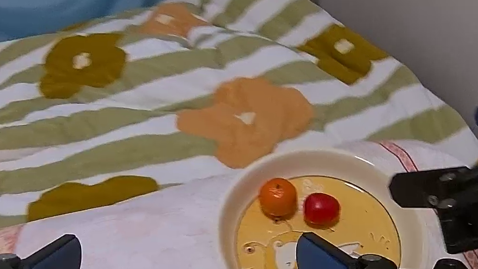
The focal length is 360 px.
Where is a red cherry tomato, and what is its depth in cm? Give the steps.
Pixel: (322, 208)
Endpoints: (319, 226), (323, 193)
Apparent size = √((323 - 319)² + (226 - 193)²) = 33 px
Real size ≈ 3.1 cm
Depth = focal length × real size / apparent size = 360 × 3.1 / 33 = 33.8 cm
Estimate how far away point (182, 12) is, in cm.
113.9
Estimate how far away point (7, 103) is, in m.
0.888
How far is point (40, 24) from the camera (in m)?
1.348
